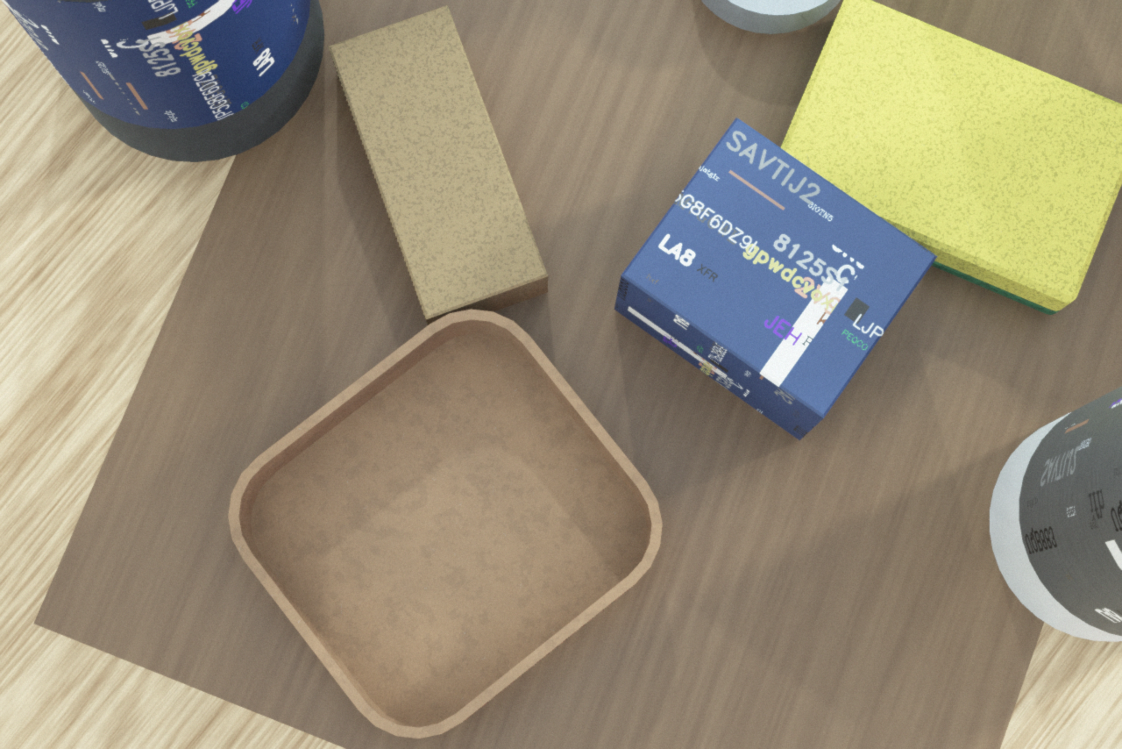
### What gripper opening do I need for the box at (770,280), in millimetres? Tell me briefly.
The box at (770,280) is approximately 75 mm in width.

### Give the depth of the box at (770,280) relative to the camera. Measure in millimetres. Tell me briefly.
From the lens, the box at (770,280) is about 589 mm away.

